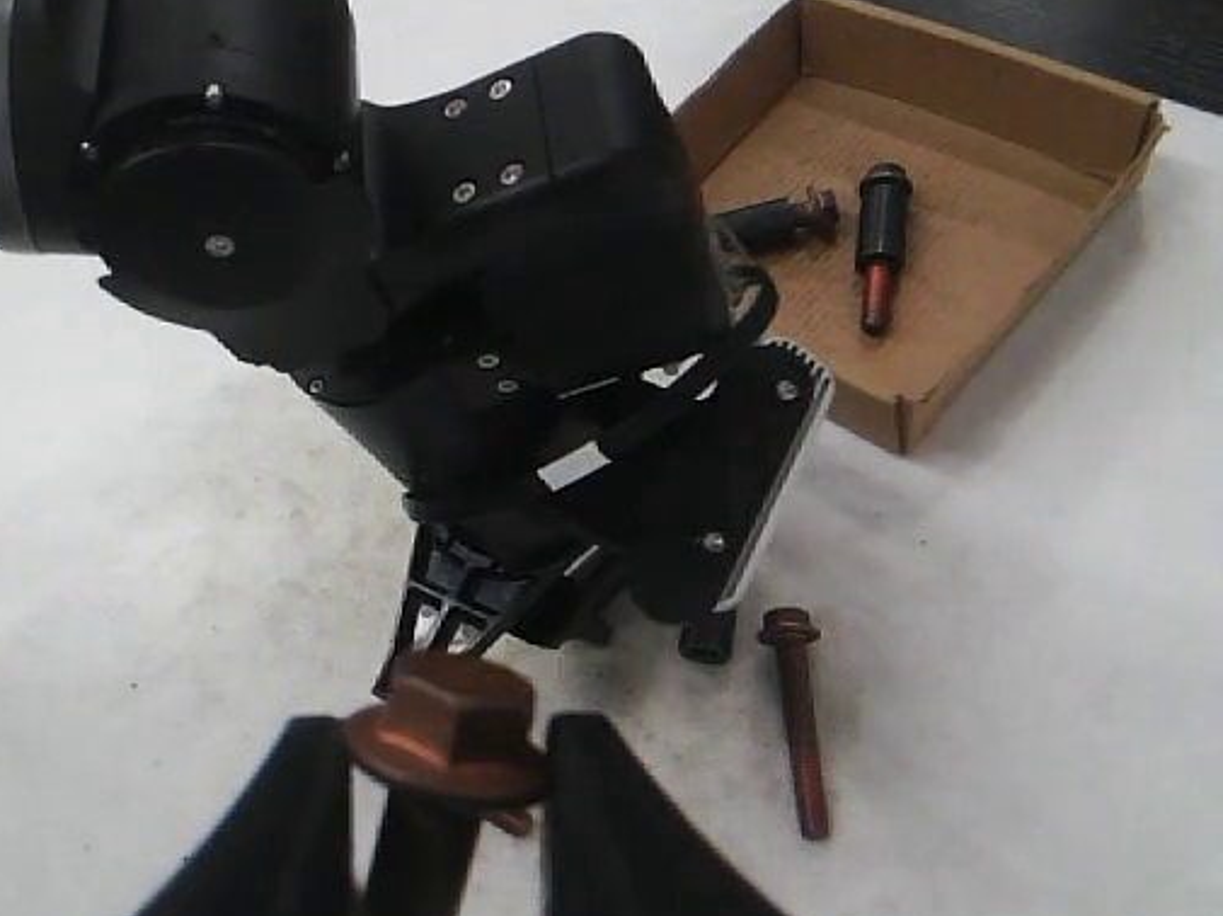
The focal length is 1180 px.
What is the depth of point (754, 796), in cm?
39.4
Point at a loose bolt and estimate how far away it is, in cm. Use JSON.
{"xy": [795, 720], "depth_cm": 39.3}
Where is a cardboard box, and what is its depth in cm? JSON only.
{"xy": [1028, 233], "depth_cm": 46.2}
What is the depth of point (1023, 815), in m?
0.37
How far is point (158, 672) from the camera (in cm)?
49.2
